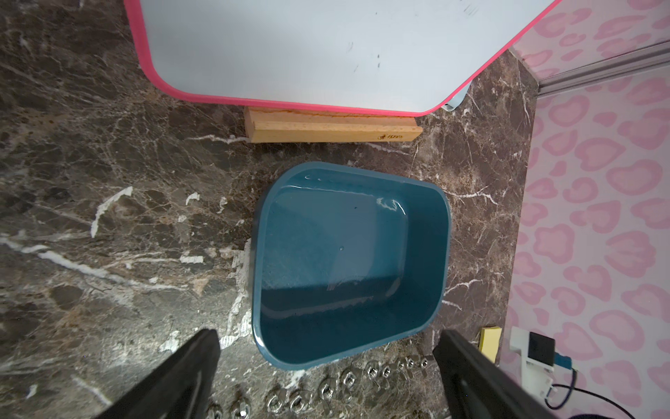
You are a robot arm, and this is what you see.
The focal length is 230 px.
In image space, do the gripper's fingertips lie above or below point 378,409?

In the image, the gripper's fingertips are above point 378,409.

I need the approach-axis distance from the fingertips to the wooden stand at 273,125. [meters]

Approximately 0.123 meters.

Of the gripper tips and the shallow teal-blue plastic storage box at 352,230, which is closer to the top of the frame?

The shallow teal-blue plastic storage box at 352,230 is nearer the top of the frame than the gripper tips.

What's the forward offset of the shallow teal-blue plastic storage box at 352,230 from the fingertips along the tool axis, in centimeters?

Looks like 19.1 centimeters.

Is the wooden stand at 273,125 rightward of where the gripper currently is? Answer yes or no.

No

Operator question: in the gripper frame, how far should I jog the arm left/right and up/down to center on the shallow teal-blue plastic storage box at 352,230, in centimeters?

Move 3.1 centimeters to the right and 6.9 centimeters down.

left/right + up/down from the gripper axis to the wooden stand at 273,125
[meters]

In the gripper's own frame, pointing the fingers straight at the wooden stand at 273,125 calls for a shift of 0.041 meters to the left and 0.060 meters up.

